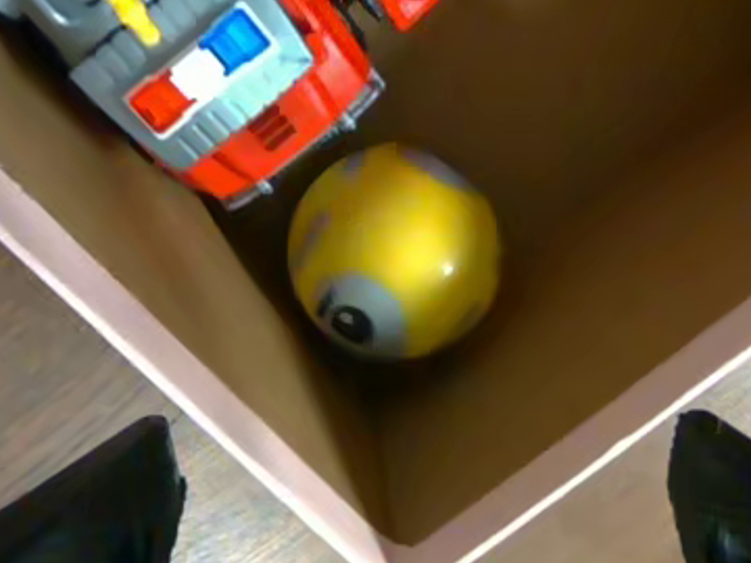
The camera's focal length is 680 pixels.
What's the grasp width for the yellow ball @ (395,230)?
5.6 cm
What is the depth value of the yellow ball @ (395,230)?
16.8 cm
